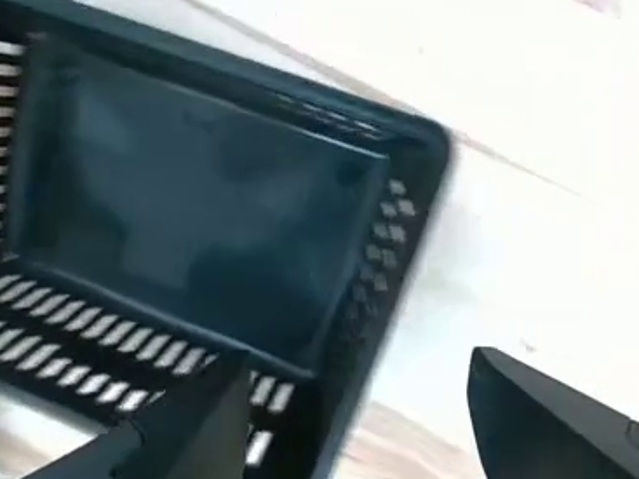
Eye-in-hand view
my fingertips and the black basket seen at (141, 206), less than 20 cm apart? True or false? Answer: True.
